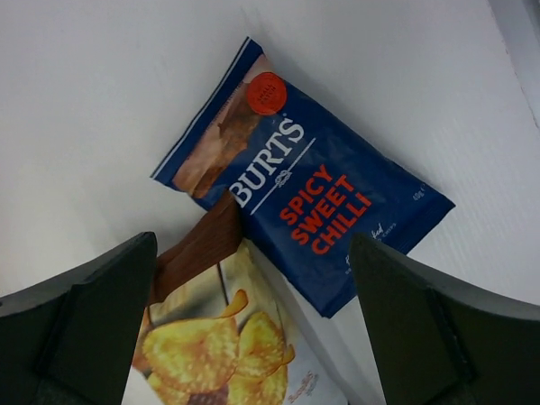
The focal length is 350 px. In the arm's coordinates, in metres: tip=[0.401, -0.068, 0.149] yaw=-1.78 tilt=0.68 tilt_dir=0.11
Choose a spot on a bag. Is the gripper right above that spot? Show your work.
Bag: pixel (310, 184)
Going straight down, the gripper lands at: (292, 182)
Gap right in the image ≈ 0.014 m
Gap up in the image ≈ -0.001 m
Image right, in the arm's axes = (cos(yaw), sin(yaw)) = (cos(-1.78), sin(-1.78)) = (-0.208, -0.978)
Image up, in the arm's axes = (-sin(yaw), cos(yaw)) = (0.978, -0.208)
Move = gap right · image right + gap up · image up = 0.014 · (-0.208, -0.978) + (-0.001) · (0.978, -0.208) = (-0.004, -0.013) m
Target = tip + move = (0.401, -0.068) + (-0.004, -0.013) = (0.397, -0.081) m
Distance to move = √((-0.004)² + (-0.013)²) = 0.014 m
Lined up (within 0.02 m)? 0.014 < 0.02, so yes
